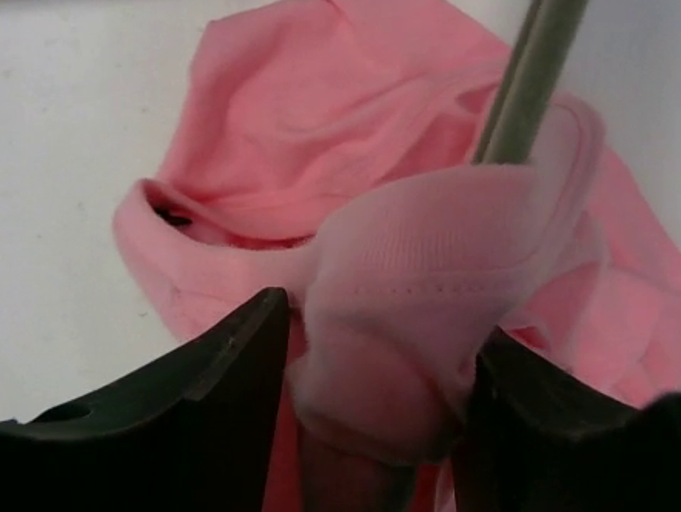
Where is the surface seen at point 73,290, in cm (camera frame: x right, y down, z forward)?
(-13.1, 1.6, 30.3)

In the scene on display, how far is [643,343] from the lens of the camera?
0.761 feet

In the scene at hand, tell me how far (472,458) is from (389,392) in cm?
2.2

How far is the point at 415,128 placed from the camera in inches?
8.76

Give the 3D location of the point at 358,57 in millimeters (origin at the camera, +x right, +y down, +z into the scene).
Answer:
(6, -78, 234)

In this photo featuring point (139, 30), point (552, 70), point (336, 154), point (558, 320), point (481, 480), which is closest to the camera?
point (481, 480)

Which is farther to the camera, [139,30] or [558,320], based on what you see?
[139,30]

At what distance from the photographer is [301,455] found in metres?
0.124

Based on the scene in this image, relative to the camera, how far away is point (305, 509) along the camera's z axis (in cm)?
12.7

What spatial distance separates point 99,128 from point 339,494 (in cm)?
21.6

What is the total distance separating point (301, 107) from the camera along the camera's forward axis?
0.238 metres

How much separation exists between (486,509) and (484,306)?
0.114 feet

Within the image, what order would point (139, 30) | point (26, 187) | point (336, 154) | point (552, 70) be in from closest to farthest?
point (552, 70) → point (336, 154) → point (139, 30) → point (26, 187)

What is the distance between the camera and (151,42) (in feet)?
0.855

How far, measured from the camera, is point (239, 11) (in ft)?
0.828

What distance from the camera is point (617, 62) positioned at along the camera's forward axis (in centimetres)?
24.0

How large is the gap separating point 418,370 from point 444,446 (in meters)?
0.019

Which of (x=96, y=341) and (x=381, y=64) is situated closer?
(x=381, y=64)

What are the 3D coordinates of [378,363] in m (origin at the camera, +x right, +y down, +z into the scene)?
(0.006, 0.019, 0.107)

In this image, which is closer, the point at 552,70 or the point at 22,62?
the point at 552,70

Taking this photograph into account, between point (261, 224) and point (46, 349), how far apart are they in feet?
0.487

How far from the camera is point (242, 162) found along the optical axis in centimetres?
24.8

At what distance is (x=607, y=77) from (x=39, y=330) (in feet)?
0.967
